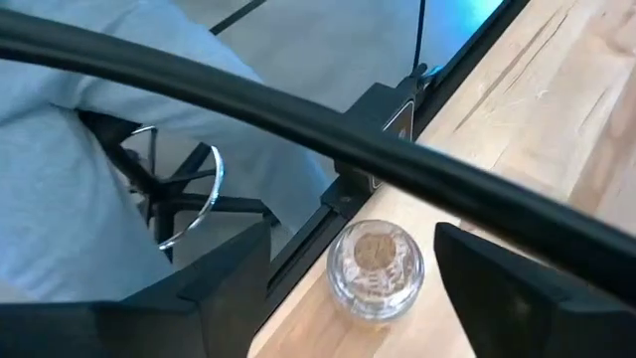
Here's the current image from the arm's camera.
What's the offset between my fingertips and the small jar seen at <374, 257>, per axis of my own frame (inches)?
0.7 right / 1.9 down / 2.3 forward
